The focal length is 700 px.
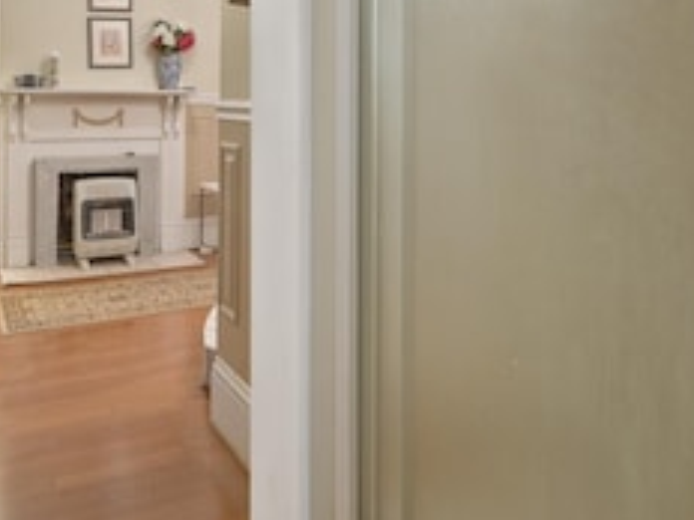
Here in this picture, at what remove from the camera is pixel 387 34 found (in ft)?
5.22

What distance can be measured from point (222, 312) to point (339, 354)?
1.17 metres

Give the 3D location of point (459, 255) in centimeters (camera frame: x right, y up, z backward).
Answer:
(21, 3, -148)

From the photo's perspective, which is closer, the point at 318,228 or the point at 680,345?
the point at 680,345

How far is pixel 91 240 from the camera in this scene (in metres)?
4.90

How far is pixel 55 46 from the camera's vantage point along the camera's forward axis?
15.4ft

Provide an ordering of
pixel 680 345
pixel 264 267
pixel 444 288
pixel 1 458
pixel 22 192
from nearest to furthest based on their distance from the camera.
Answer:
1. pixel 680 345
2. pixel 444 288
3. pixel 264 267
4. pixel 1 458
5. pixel 22 192

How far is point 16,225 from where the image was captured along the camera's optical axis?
15.5ft

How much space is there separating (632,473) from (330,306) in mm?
816

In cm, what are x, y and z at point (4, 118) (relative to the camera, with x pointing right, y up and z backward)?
(-248, 102, -461)

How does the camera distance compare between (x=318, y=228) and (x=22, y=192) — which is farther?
(x=22, y=192)

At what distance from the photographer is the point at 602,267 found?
1.18m

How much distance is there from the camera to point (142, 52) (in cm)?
504

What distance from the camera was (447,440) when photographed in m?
1.61

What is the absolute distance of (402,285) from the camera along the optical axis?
1683 millimetres

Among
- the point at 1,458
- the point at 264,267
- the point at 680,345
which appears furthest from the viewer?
the point at 1,458

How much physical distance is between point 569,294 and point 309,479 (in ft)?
3.06

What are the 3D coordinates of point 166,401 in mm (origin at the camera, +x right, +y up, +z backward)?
(-788, -552, -3029)

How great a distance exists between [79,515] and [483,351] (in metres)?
1.49

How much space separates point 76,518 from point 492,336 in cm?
153

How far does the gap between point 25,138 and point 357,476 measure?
386cm

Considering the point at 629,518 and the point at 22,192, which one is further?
the point at 22,192

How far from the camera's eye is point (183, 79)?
5.29 meters
